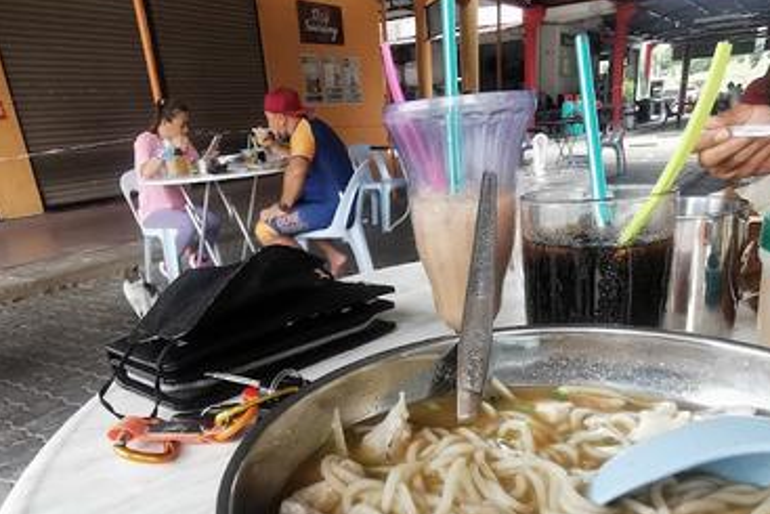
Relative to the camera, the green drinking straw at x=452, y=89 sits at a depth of 18.6 inches.
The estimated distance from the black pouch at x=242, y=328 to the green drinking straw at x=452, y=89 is 7.2 inches.
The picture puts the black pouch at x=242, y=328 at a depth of 18.9 inches.
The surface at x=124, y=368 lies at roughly 18.3 inches from the camera.
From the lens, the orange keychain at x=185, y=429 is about 16.7 inches away.
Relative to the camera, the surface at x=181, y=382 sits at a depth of 17.4 inches.
